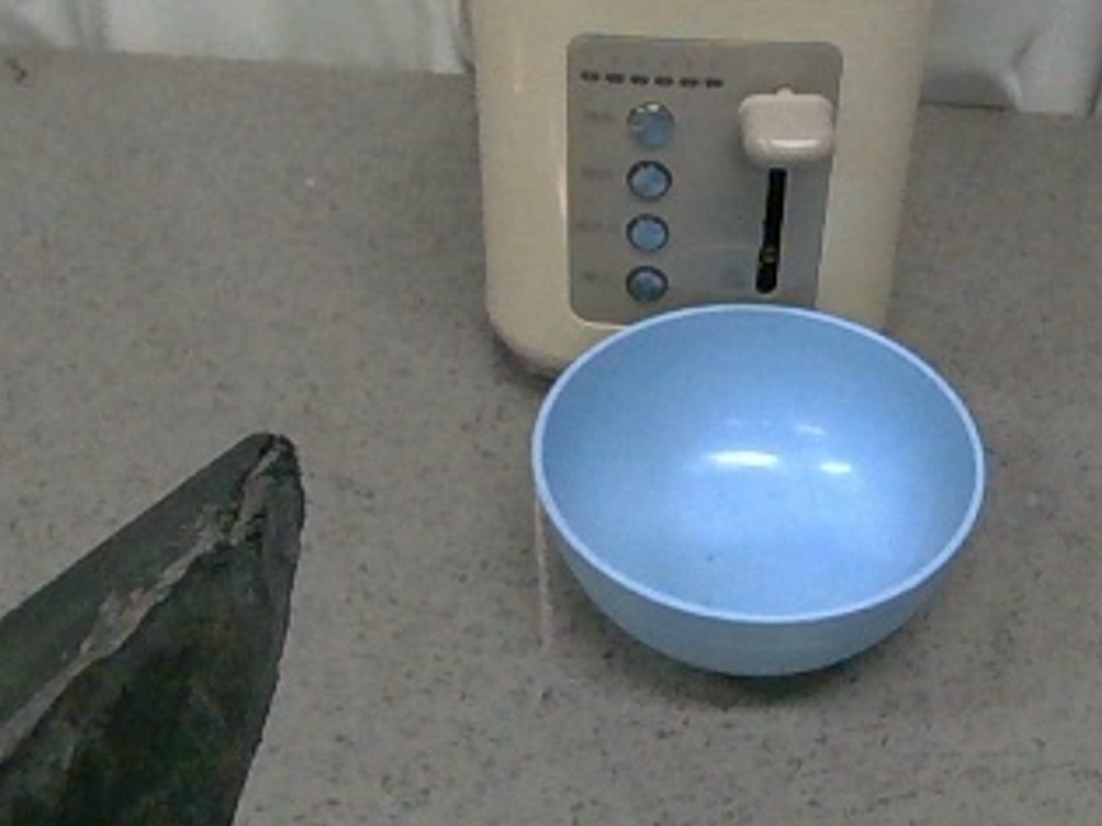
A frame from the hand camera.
Question: Is the width of the blue bowl at pixel 760,484 over 5.7 centimeters?
Answer: Yes

Question: camera fixed. does the blue bowl at pixel 760,484 move left or right to get centred horizontally?
Answer: Left

